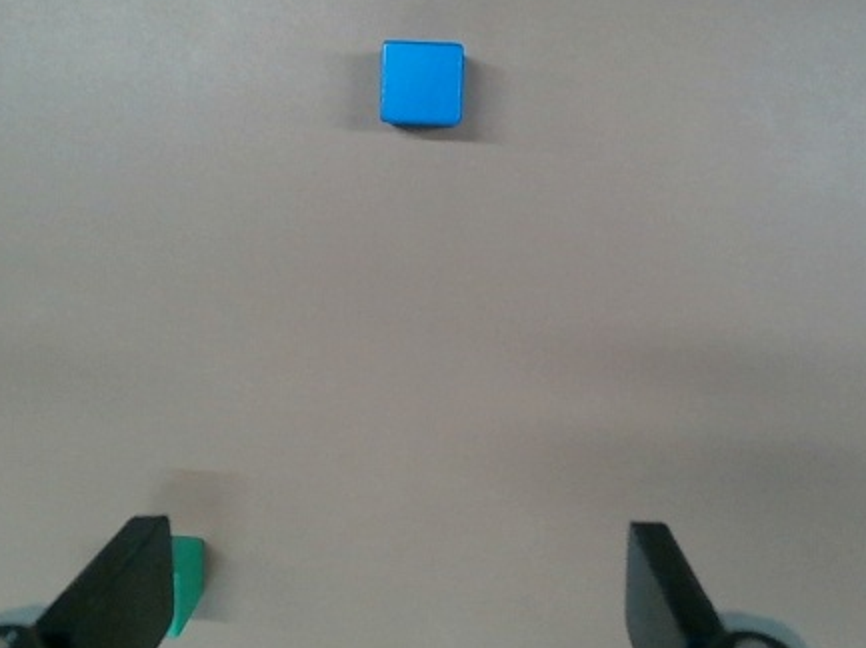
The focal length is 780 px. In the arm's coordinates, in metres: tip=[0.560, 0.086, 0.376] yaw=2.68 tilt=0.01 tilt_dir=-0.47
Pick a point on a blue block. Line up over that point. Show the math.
Blue block: pixel (421, 81)
Where the gripper would land: (445, 280)
Error right in the image ~ -0.013 m
Error up in the image ~ 0.133 m
Image right, in the arm's axes = (cos(yaw), sin(yaw)) = (cos(2.68), sin(2.68)) = (-0.895, 0.445)
Image up, in the arm's axes = (-sin(yaw), cos(yaw)) = (-0.445, -0.895)
Move = error right * image right + error up * image up = -0.013 * (-0.895, 0.445) + 0.133 * (-0.445, -0.895) = (-0.048, -0.125) m
New position = tip + move = (0.560, 0.086) + (-0.048, -0.125) = (0.512, -0.039) m
Distance to move = sqrt((-0.048)**2 + (-0.125)**2) = 0.134 m
Lined up already (within 0.02 m)? 0.134 >= 0.02, so no
